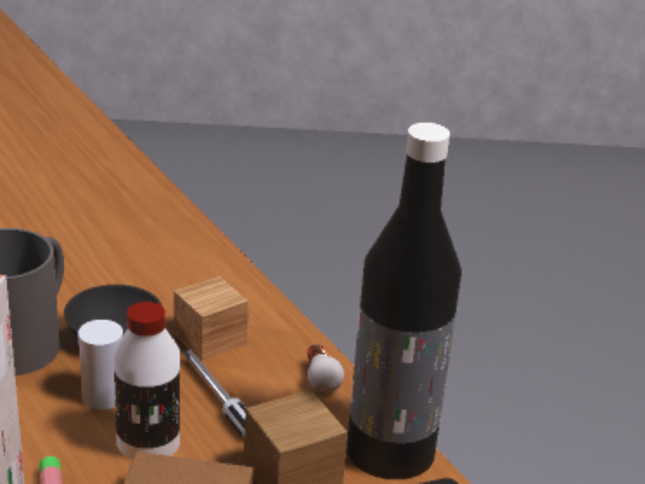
The distance from the camera to pixel (346, 296) is 107 in.
The bulb near (324, 370) and pixel (83, 235) sit about 14 in from each other.
From the camera's viewpoint, the closer of pixel (28, 363) and the bottle near (405, 322) is the bottle near (405, 322).
